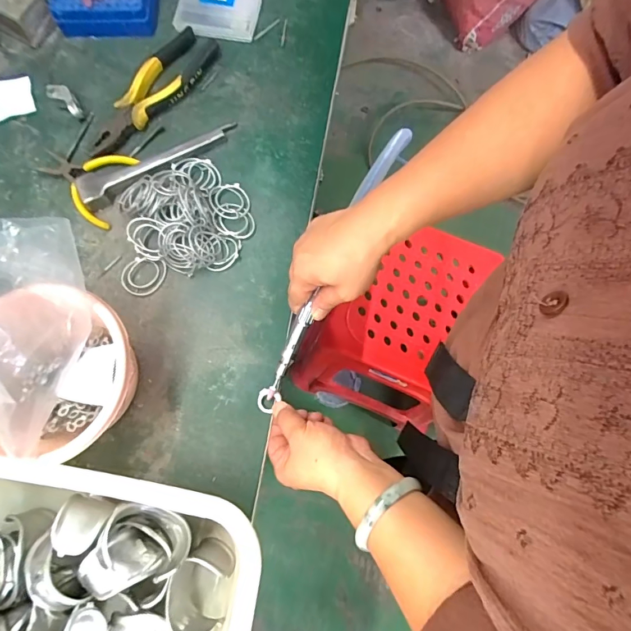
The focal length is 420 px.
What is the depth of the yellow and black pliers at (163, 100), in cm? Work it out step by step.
Edges: (90, 153), (218, 44)
Real size parallel to the image plane: about 19.7 cm
Size in the image = sqrt((218 - 90)^2 + (153 - 44)^2) = 168 px
Depth = focal length * real size / size in the image = 420 * 19.7 / 168 = 49.2 cm
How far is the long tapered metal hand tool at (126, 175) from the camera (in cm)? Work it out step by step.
Edges: (78, 193), (236, 123)
Real size parallel to the image plane: about 19.2 cm
Size in the image = sqrt((236 - 78)^2 + (193 - 123)^2) = 173 px
Depth = focal length * real size / size in the image = 420 * 19.2 / 173 = 46.6 cm
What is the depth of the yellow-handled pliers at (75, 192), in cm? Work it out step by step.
Edges: (59, 161), (139, 161)
Real size parallel to the image plane: about 8.9 cm
Size in the image = 139 - 59 = 80 px
Depth = focal length * real size / size in the image = 420 * 8.9 / 80 = 46.7 cm
